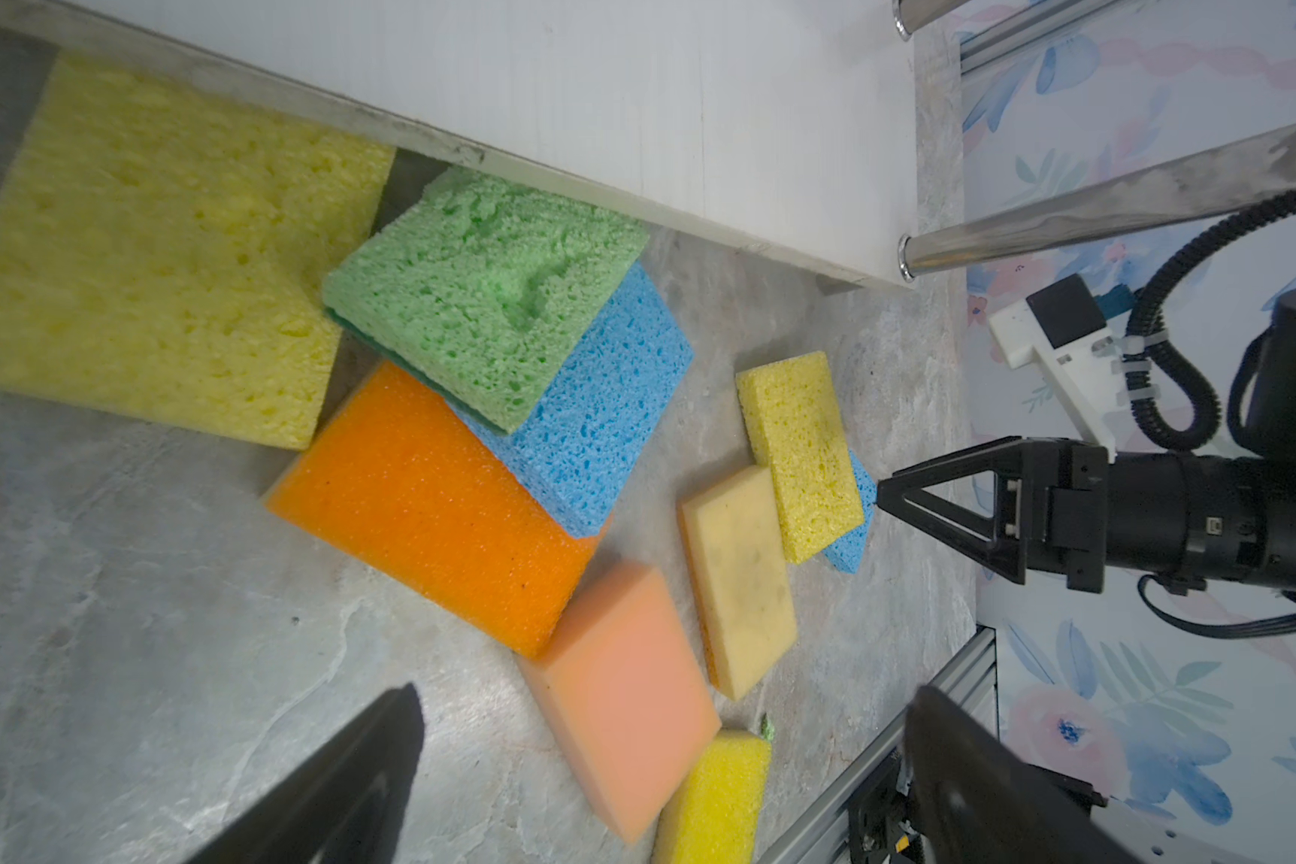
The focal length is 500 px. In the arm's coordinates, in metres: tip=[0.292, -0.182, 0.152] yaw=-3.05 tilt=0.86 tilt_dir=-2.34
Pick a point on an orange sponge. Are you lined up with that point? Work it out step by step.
Orange sponge: at (400, 489)
Spot straight below the gripper: (436, 587)
Error right in the picture ~ -0.014 m
Error up in the picture ~ 0.033 m
Picture right, in the arm's axes = (cos(yaw), sin(yaw)) = (cos(-3.05), sin(-3.05)) = (-0.996, -0.091)
Picture up, in the arm's axes = (-sin(yaw), cos(yaw)) = (0.091, -0.996)
Move = error right * picture right + error up * picture up = -0.014 * (-0.996, -0.091) + 0.033 * (0.091, -0.996) = (0.017, -0.032) m
New position = tip + move = (0.292, -0.182) + (0.017, -0.032) = (0.309, -0.214) m
Distance to move = sqrt(0.017**2 + (-0.032)**2) = 0.036 m
Lined up (within 0.02 m)? 0.036 >= 0.02, so no
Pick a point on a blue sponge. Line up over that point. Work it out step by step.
Blue sponge: at (570, 455)
Spot straight below the gripper: (436, 587)
Error right in the picture ~ 0.045 m
Error up in the picture ~ 0.045 m
Picture right, in the arm's axes = (cos(yaw), sin(yaw)) = (cos(-3.05), sin(-3.05)) = (-0.996, -0.091)
Picture up, in the arm's axes = (-sin(yaw), cos(yaw)) = (0.091, -0.996)
Move = error right * picture right + error up * picture up = 0.045 * (-0.996, -0.091) + 0.045 * (0.091, -0.996) = (-0.041, -0.049) m
New position = tip + move = (0.292, -0.182) + (-0.041, -0.049) = (0.251, -0.231) m
Distance to move = sqrt((-0.041)**2 + (-0.049)**2) = 0.064 m
Lined up before the move (within 0.02 m)? 0.064 >= 0.02, so no
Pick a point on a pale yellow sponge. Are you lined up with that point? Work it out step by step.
Pale yellow sponge: at (786, 392)
Spot straight below the gripper: (436, 587)
Error right in the picture ~ 0.222 m
Error up in the picture ~ 0.083 m
Picture right, in the arm's axes = (cos(yaw), sin(yaw)) = (cos(-3.05), sin(-3.05)) = (-0.996, -0.091)
Picture up, in the arm's axes = (-sin(yaw), cos(yaw)) = (0.091, -0.996)
Move = error right * picture right + error up * picture up = 0.222 * (-0.996, -0.091) + 0.083 * (0.091, -0.996) = (-0.214, -0.103) m
New position = tip + move = (0.292, -0.182) + (-0.214, -0.103) = (0.078, -0.285) m
Distance to move = sqrt((-0.214)**2 + (-0.103)**2) = 0.237 m
Lined up (within 0.02 m)? 0.237 >= 0.02, so no
